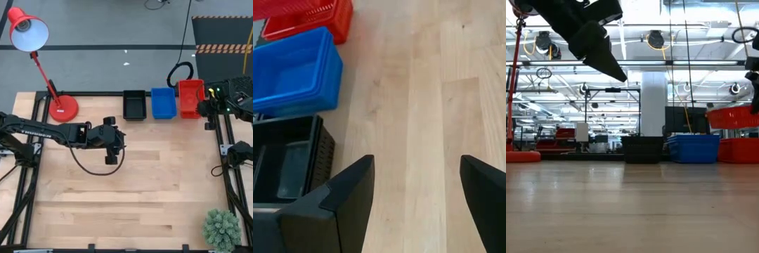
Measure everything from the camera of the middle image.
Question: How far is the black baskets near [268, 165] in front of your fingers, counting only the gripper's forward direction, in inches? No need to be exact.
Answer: roughly 8 in

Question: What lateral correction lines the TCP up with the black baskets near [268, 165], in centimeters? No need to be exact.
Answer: left 21 cm

